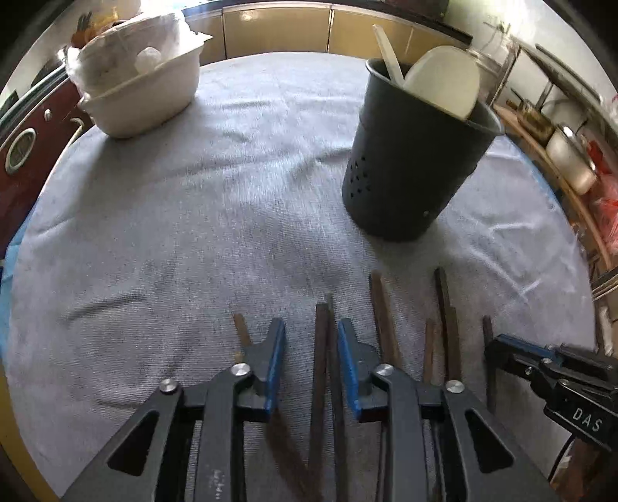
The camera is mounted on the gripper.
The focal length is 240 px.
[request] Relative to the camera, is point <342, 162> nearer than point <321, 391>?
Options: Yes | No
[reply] No
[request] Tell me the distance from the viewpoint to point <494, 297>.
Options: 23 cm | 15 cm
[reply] 15 cm
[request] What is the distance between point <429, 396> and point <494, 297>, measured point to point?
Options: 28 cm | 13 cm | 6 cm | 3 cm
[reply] 13 cm
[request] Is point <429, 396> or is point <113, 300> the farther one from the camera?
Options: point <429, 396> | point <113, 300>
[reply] point <113, 300>
